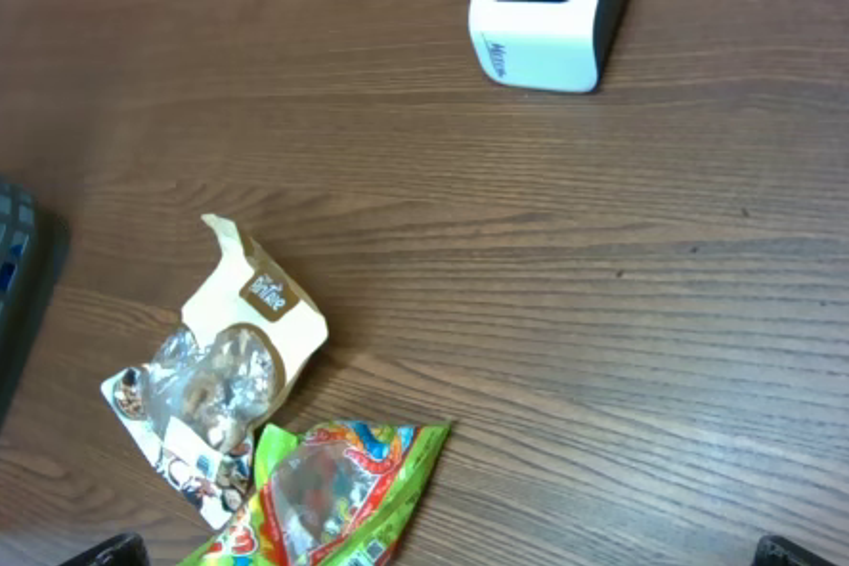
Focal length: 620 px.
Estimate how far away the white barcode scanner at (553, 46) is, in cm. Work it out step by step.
Real size ≈ 9.1 cm
Edges: (475, 46), (609, 46)
Size in pixels = 609 − 475 = 134 px
Depth = focal length × real size / size in pixels = 620 × 9.1 / 134 = 42.1 cm
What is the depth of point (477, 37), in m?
0.42
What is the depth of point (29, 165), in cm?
70.9
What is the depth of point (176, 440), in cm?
46.5
